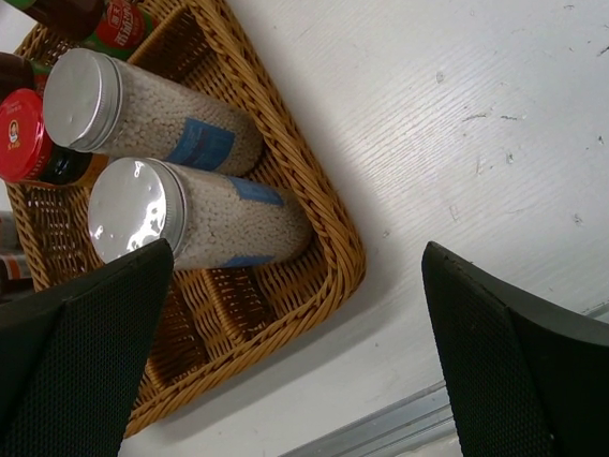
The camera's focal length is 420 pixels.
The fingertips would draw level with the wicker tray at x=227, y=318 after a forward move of 42 mm.
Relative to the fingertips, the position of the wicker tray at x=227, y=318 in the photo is lower.
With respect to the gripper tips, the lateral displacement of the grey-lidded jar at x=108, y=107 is 107 mm left.
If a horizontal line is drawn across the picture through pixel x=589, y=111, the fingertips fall below it.
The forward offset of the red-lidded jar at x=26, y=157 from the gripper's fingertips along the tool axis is 118 mm.
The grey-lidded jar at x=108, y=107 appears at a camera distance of 227 mm.
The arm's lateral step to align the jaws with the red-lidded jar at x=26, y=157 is 188 mm left.
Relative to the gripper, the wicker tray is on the left.
